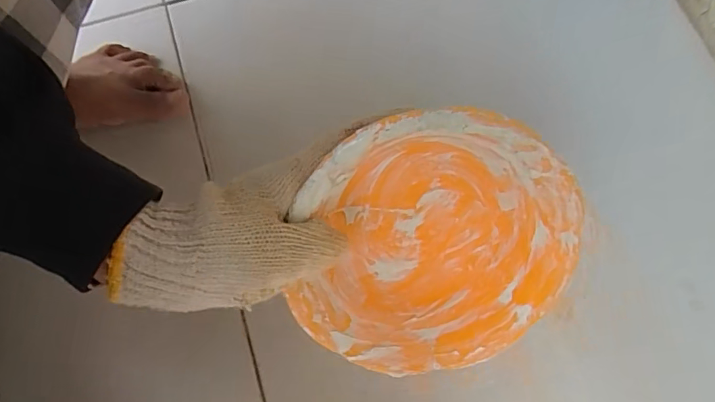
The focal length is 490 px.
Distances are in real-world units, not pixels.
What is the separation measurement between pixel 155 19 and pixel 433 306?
1.348 ft

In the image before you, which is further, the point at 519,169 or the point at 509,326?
the point at 509,326

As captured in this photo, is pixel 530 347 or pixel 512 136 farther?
pixel 530 347

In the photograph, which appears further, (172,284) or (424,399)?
(424,399)

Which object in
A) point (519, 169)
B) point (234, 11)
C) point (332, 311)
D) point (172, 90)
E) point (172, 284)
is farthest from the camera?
point (234, 11)

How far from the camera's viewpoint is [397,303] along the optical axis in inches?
12.94

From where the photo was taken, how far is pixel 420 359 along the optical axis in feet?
1.02

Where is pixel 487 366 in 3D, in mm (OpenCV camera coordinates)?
(108, 137, 409)

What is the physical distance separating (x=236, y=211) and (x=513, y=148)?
14.5 cm

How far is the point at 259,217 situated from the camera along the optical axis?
234mm

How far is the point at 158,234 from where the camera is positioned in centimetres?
22.8

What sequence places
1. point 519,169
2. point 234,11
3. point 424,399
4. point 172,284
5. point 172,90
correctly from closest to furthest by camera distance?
point 172,284 → point 519,169 → point 424,399 → point 172,90 → point 234,11

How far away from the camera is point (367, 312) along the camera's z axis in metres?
0.32

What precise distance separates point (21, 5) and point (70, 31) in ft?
0.13

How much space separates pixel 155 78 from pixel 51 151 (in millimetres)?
239

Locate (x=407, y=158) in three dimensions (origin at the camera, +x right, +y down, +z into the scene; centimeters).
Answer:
(3.1, -2.6, 29.8)

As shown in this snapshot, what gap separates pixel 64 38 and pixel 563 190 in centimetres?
29.0

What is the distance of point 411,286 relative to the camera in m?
0.34

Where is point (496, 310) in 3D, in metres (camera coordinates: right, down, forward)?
(0.088, 0.069, 0.313)

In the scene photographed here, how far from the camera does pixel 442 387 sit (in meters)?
0.41

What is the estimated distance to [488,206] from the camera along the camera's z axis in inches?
12.41

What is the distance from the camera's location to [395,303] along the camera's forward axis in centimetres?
32.8

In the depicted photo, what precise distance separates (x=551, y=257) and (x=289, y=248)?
15.6 centimetres
